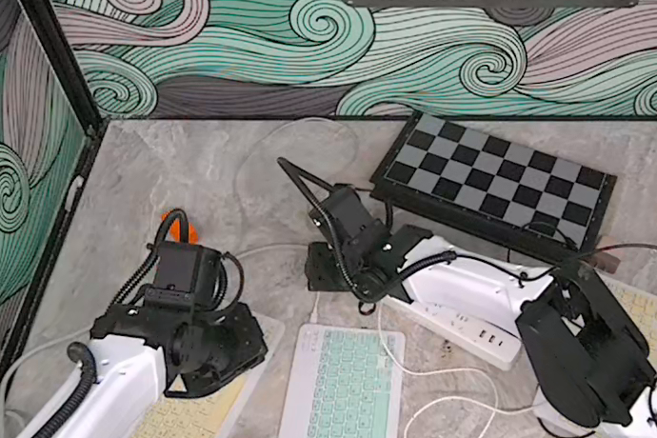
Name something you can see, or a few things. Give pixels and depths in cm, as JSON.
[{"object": "black white chessboard", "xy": [436, 166], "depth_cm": 112.1}]
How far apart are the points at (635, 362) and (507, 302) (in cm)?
12.7
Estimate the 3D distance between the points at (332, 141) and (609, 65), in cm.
50.4
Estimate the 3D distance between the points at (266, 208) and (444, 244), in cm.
44.5
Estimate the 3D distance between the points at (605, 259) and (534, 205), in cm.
13.1
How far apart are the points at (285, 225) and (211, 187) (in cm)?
15.2
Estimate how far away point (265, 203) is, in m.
1.128
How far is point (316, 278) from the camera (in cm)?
92.1
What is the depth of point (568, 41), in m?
1.173
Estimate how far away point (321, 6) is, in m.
1.113
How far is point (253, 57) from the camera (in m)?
1.193
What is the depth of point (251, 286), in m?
1.026
